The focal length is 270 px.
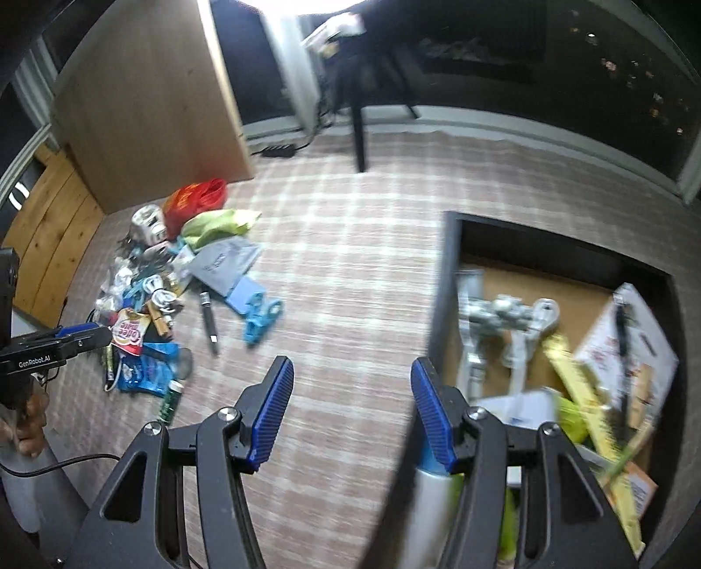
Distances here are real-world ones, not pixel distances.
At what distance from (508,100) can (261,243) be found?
0.454 metres

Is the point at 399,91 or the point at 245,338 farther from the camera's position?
the point at 399,91

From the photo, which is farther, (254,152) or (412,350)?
(254,152)

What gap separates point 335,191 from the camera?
324mm

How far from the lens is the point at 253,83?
0.347 m

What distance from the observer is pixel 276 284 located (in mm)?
274

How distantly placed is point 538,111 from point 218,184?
55.2 centimetres

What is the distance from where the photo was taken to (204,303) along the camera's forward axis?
0.268 metres

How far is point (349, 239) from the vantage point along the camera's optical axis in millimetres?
284

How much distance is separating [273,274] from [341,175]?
0.537 feet

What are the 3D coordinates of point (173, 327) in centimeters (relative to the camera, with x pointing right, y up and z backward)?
(-21.6, -4.4, -27.3)

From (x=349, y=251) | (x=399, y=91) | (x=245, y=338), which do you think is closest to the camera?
(x=245, y=338)

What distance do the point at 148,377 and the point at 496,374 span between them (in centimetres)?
36.8

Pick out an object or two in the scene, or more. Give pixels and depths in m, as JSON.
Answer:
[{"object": "box", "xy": [447, 280], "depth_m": 0.194}]

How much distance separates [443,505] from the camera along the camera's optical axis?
0.392 feet

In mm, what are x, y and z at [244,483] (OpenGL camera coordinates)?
(-98, -176, -184)

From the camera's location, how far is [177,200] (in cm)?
32.0

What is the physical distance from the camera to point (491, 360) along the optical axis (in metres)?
0.198
